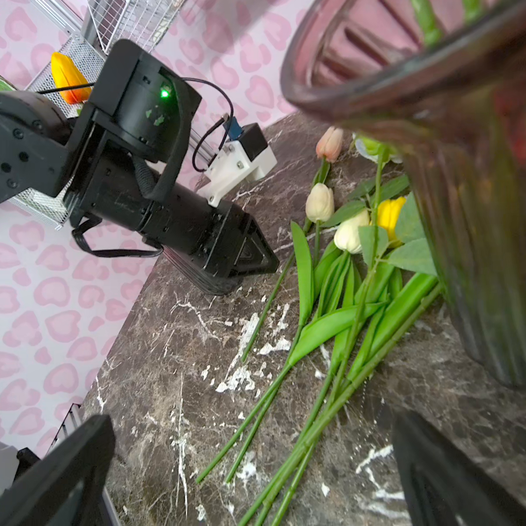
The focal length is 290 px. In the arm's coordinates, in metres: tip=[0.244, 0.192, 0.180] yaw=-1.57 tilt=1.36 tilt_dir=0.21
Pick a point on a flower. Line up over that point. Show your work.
Flower: pixel (345, 239)
Going straight down, the gripper lands at: (439, 511)
Offset right in the image ≈ 0.009 m, ignoring height (the point only appears left of the landing spot because of the viewpoint)
Offset up in the image ≈ 0.202 m
Image right, in the arm's axes = (cos(yaw), sin(yaw)) = (cos(-1.57), sin(-1.57)) = (0.001, -1.000)
Image up, in the arm's axes = (-sin(yaw), cos(yaw)) = (1.000, 0.001)
Move = offset right · image right + offset up · image up = 0.009 · (0.001, -1.000) + 0.202 · (1.000, 0.001) = (0.202, -0.009) m
Goal = tip + move = (0.244, 0.192) + (0.202, -0.009) = (0.446, 0.183) m
Length of the move = √(0.202² + (-0.009)²) = 0.202 m
Lined up already (within 0.02 m)? 0.202 ≥ 0.02, so no
